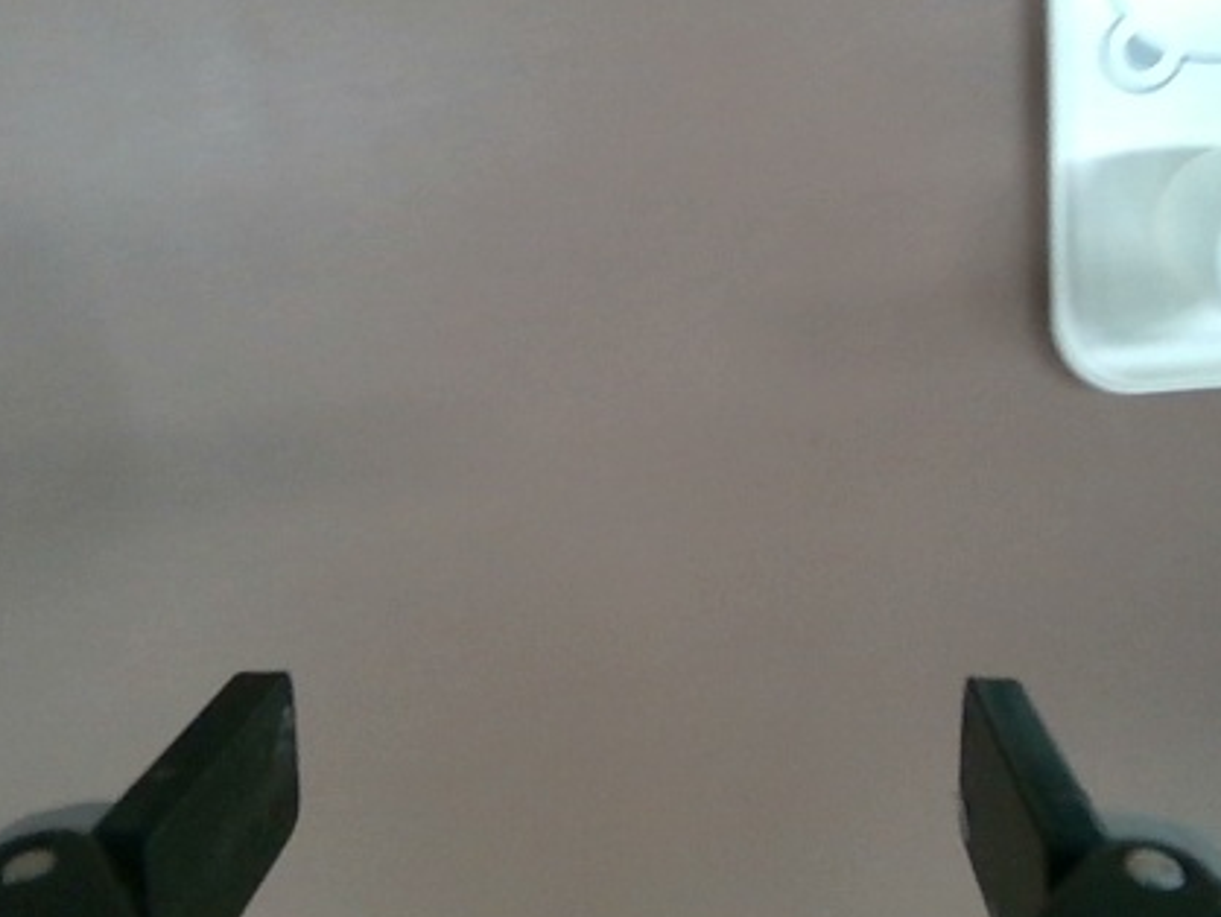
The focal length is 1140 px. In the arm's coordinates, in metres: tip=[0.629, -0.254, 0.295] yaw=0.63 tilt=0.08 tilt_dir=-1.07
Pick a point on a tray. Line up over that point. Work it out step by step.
Tray: pixel (1128, 331)
Going straight down, the gripper lands at: (680, 342)
Gap right in the picture ≈ 0.179 m
Gap up in the picture ≈ 0.001 m
Picture right, in the arm's axes = (cos(yaw), sin(yaw)) = (cos(0.63), sin(0.63)) = (0.808, 0.589)
Picture up, in the arm's axes = (-sin(yaw), cos(yaw)) = (-0.589, 0.808)
Move = gap right * picture right + gap up * picture up = 0.179 * (0.808, 0.589) + 0.001 * (-0.589, 0.808) = (0.144, 0.106) m
Goal = tip + move = (0.629, -0.254) + (0.144, 0.106) = (0.773, -0.148) m
Length of the move = sqrt(0.144^2 + 0.106^2) = 0.179 m
Lined up before moving (within 0.02 m)? 0.179 >= 0.02, so no
